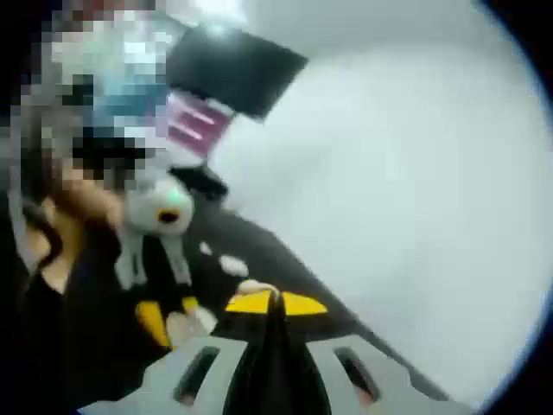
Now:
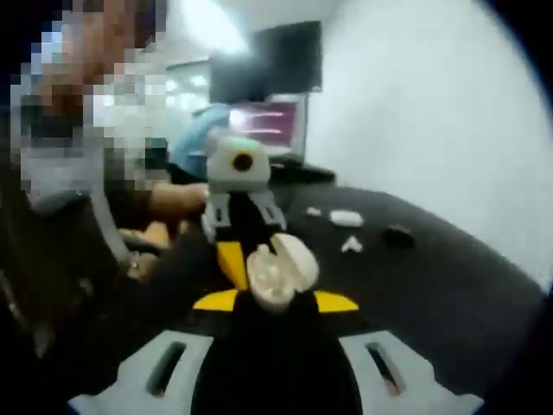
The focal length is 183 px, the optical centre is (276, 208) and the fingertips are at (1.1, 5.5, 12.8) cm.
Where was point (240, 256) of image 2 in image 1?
[160, 317]
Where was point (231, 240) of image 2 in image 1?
[149, 300]
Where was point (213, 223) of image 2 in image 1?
[131, 277]
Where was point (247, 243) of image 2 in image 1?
[163, 303]
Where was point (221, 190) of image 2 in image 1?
[138, 232]
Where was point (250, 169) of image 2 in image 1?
[172, 223]
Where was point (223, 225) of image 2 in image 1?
[140, 280]
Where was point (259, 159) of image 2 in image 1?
[184, 215]
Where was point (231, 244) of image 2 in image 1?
[150, 304]
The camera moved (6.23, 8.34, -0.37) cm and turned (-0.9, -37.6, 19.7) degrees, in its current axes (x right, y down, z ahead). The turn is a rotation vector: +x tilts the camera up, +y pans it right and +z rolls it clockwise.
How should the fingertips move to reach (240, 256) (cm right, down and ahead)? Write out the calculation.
Same point in image 1: (160, 317)
Lens distortion: too large to triangulate
Depth ≈ 15.5 cm
Right of the camera ≈ -3.2 cm
Down from the camera ≈ 4.2 cm
From the fingertips = (right, down, depth) − fingertips = (-3.2, 4.2, 15.5) − (1.1, 5.5, 12.8) = (-4.3, -1.3, 2.7) cm
Between the fingers? no
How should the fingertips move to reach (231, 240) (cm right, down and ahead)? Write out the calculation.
Same point in image 1: (149, 300)
Lens distortion: too large to triangulate
Depth ≈ 17.1 cm
Right of the camera ≈ -4.4 cm
Down from the camera ≈ 3.1 cm
From the fingertips = (right, down, depth) − fingertips = (-4.4, 3.1, 17.1) − (1.1, 5.5, 12.8) = (-5.5, -2.4, 4.3) cm
Between the fingers? no
